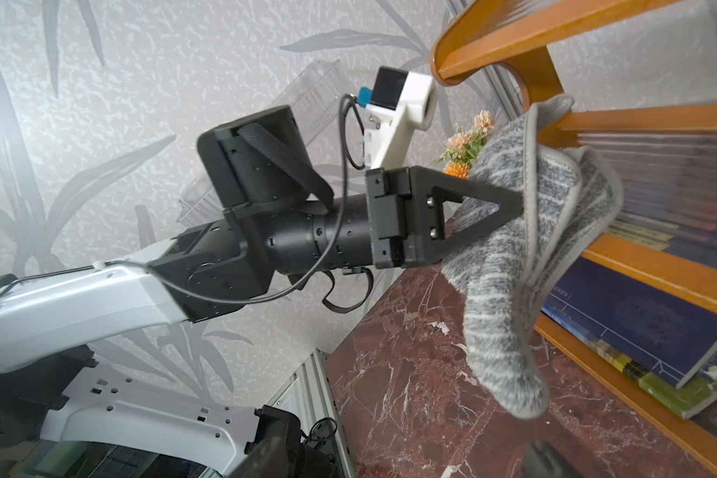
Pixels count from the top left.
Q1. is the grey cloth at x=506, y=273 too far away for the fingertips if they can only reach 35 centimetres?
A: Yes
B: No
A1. B

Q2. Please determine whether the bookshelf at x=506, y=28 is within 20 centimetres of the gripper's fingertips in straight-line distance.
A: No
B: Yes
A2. A

